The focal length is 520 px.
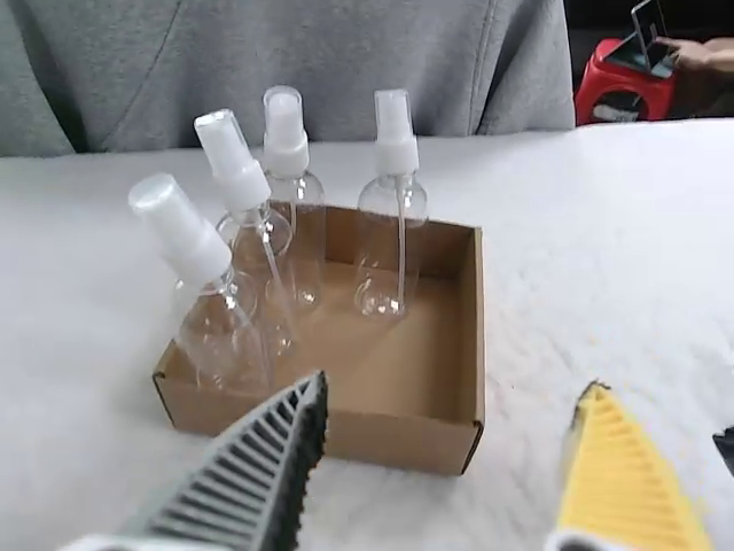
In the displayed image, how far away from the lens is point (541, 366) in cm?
32.2

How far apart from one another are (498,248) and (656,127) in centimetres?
29.7

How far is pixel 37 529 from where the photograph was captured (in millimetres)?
255

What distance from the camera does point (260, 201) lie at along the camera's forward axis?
0.245 m

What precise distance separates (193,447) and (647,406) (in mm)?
262

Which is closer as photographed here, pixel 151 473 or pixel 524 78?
pixel 151 473

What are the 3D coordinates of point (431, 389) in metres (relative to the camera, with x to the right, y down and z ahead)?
(0.040, 0.069, 0.318)

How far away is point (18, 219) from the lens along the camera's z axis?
16.67 inches

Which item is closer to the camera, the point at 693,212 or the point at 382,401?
the point at 382,401

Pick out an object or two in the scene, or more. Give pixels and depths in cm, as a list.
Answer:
- box (380,432): 26.2 cm

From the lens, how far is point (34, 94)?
1.493 ft

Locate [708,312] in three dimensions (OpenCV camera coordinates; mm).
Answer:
(235, 24, 358)

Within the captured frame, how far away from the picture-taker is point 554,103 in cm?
50.8

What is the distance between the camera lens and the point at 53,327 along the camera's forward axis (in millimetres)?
346

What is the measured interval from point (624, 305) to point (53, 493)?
365mm

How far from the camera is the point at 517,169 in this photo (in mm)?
488

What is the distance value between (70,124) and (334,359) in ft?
1.195
